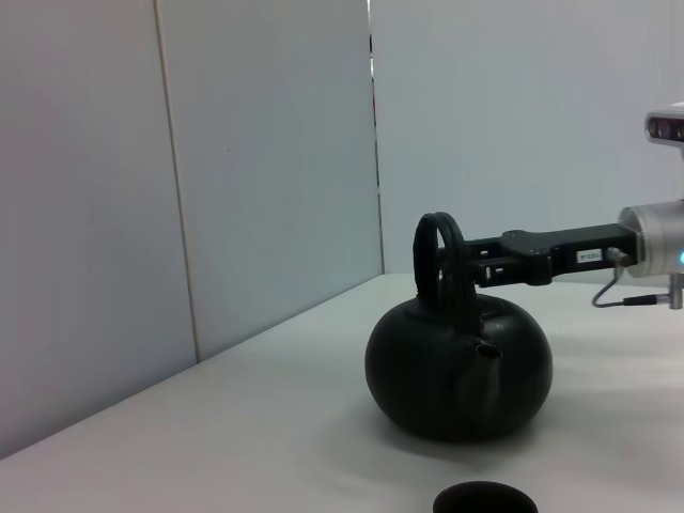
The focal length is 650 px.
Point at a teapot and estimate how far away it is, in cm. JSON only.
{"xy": [460, 368], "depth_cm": 42.3}
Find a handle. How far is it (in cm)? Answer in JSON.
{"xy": [452, 294], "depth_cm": 44.0}
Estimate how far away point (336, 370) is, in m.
0.616
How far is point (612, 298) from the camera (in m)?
0.778
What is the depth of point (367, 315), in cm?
78.8
